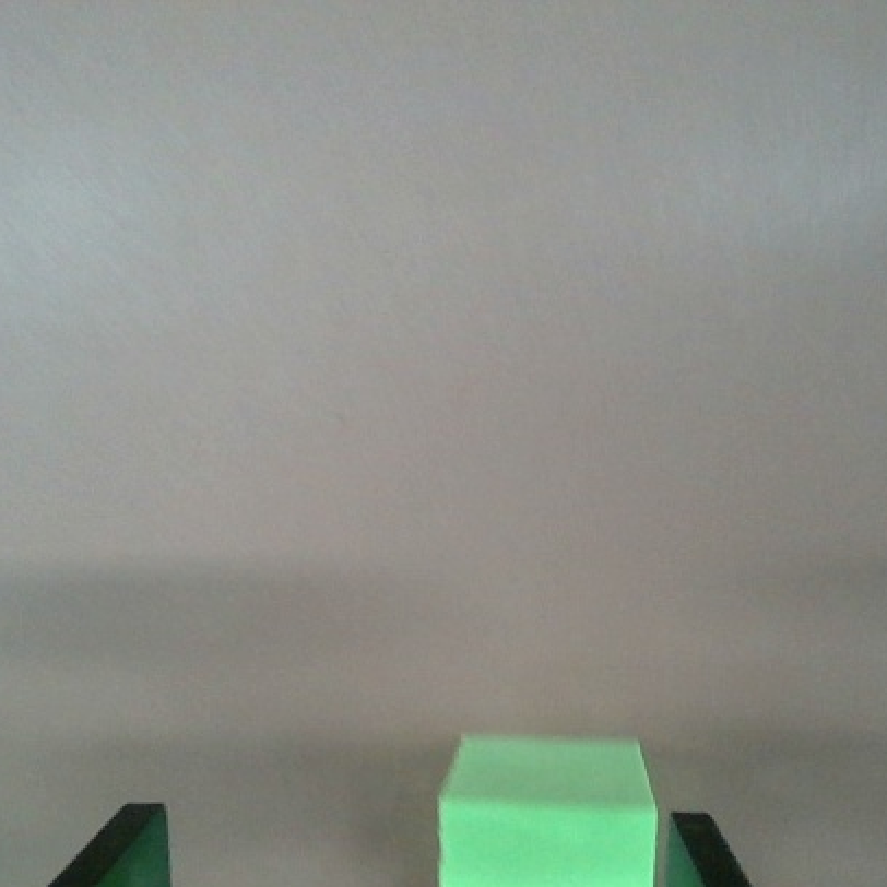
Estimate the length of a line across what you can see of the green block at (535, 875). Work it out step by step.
Actual size ~ 5.7 cm
Endpoints: (439, 872), (651, 880)
Apparent size = sqrt((651 - 439)**2 + (880 - 872)**2) = 212 px
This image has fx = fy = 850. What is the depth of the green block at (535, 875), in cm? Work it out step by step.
Depth = focal length * actual size / apparent size = 850 * 5.7 / 212 = 22.9 cm
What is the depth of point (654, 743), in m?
0.282
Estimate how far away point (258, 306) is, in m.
0.270
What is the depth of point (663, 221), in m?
0.253
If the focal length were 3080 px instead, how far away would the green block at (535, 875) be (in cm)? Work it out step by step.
Depth = focal length * actual size / apparent size = 3080 * 5.7 / 212 = 82.8 cm
